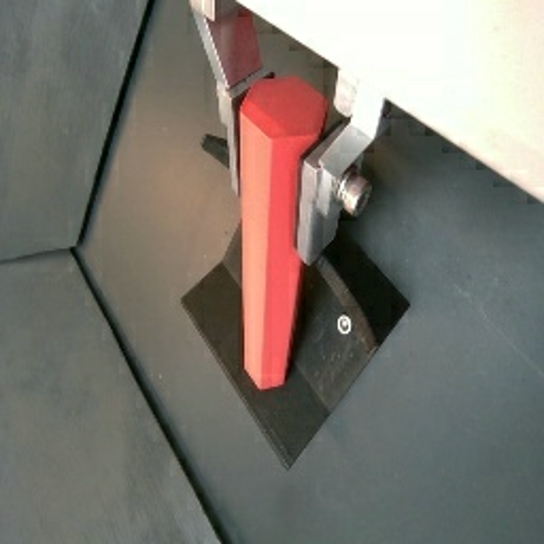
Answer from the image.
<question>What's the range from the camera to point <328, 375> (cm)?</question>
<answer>22.5</answer>
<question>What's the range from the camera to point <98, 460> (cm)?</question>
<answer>31.4</answer>
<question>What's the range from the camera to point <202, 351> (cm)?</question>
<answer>29.7</answer>
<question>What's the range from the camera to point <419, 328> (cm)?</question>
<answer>19.8</answer>
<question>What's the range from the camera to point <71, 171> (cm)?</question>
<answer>34.7</answer>
